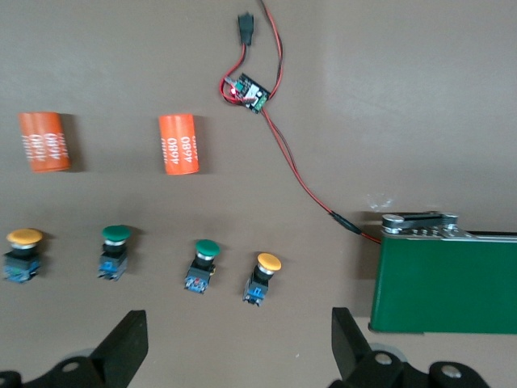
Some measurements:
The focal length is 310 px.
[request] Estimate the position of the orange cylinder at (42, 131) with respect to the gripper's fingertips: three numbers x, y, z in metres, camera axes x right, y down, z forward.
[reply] (-0.285, -0.152, 0.254)
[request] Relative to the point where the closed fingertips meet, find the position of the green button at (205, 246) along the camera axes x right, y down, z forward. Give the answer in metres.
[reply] (-0.075, 0.013, 0.315)
